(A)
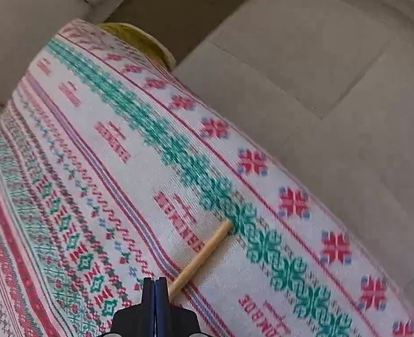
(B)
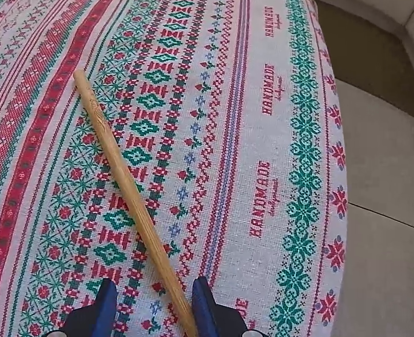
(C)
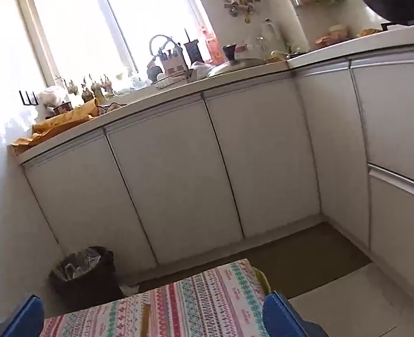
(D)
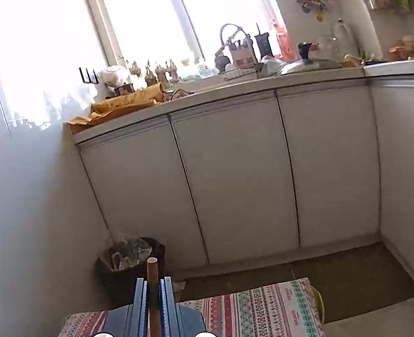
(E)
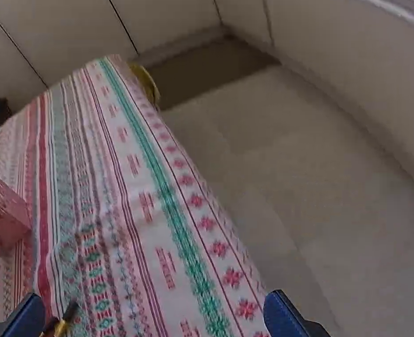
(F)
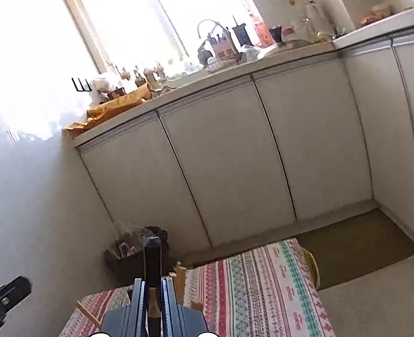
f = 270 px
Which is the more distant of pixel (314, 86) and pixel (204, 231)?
Pixel (204, 231).
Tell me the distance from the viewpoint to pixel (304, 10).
52.8 inches.
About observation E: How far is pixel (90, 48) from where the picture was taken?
37.9 inches.
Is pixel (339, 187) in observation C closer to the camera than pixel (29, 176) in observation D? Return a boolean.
False
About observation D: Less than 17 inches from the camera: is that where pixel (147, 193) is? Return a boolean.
False
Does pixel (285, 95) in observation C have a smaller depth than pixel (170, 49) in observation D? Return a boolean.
True
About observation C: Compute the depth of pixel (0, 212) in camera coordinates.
28.7 inches.
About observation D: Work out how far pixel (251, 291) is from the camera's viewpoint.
22.4 inches.
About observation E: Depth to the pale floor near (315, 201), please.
22.7 inches.
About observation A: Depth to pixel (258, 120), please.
17.1 inches.
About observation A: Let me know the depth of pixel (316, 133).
15.6 inches.
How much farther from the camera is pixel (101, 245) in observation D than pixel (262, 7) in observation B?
32.1 inches.
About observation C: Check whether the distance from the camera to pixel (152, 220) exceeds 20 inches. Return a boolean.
True
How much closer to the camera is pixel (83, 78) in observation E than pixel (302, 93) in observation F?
19.4 inches.
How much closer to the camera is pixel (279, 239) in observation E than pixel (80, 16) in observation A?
3.3 inches.
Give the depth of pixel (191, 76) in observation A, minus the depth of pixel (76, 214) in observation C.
-20.8 inches.
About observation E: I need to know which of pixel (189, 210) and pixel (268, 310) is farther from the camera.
Pixel (189, 210).
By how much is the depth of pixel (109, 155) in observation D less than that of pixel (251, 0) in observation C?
16.3 inches.
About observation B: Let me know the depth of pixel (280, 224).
5.1 inches.
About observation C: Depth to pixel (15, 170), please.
35.5 inches.
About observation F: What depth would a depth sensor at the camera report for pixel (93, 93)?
58.1 inches.
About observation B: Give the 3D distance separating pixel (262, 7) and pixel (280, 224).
7.0 inches.
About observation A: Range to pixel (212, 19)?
20.8 inches.
